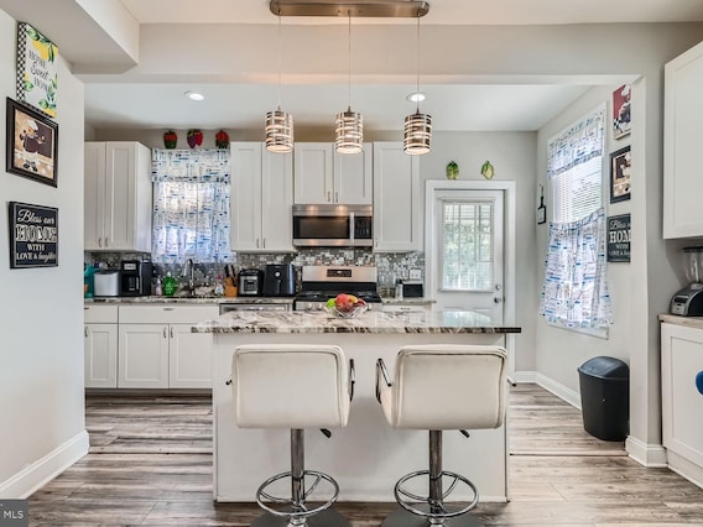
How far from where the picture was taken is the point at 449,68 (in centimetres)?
278

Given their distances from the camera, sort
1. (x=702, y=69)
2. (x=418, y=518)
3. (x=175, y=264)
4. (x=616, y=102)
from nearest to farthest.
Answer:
(x=418, y=518)
(x=702, y=69)
(x=616, y=102)
(x=175, y=264)

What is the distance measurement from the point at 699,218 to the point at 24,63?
3642 mm

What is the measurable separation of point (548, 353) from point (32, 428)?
13.8 ft

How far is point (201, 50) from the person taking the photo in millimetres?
2755

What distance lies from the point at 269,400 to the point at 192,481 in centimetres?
115

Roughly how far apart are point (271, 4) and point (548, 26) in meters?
1.68

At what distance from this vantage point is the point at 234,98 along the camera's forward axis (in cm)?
382

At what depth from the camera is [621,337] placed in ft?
10.8

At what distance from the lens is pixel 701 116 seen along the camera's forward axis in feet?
8.16

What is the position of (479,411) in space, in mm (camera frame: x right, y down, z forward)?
(498, 577, 1768)

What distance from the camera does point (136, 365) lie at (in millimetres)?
4063

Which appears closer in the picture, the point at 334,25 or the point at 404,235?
the point at 334,25

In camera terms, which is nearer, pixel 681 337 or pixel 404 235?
pixel 681 337

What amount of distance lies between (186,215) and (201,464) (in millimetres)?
2752

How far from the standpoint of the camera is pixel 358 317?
251 centimetres

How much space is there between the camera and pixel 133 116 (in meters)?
4.30

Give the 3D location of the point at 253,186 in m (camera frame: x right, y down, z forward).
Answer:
(-0.98, -0.77, 4.44)

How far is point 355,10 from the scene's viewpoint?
251 centimetres

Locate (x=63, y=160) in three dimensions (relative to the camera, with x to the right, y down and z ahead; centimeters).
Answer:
(-171, -61, 263)

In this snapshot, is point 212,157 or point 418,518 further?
point 212,157

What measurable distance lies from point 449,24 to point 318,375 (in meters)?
2.27

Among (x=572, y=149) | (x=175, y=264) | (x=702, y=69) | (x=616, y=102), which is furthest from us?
(x=175, y=264)
